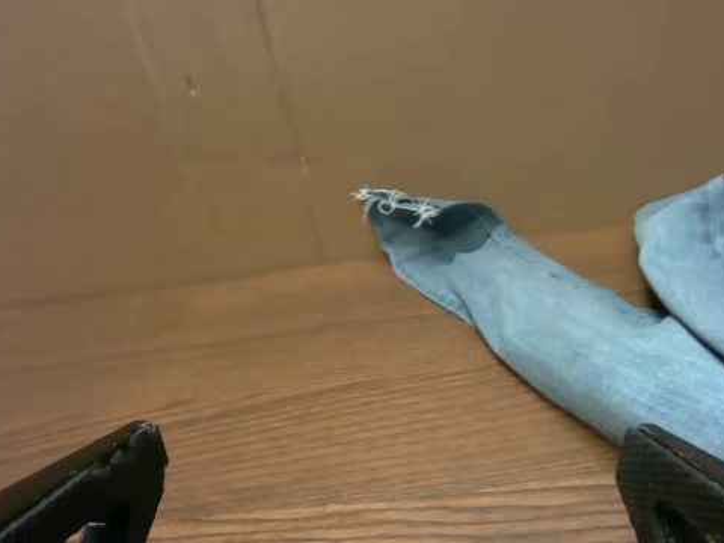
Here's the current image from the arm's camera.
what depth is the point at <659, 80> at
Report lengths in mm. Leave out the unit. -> 521
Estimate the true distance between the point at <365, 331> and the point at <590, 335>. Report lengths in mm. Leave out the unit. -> 213
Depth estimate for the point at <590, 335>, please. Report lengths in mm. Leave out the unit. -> 330
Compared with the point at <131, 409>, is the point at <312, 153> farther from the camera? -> Yep.
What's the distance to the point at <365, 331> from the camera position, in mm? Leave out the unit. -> 477
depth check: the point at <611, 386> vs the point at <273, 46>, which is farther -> point at <273, 46>
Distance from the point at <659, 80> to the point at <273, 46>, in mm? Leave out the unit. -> 427
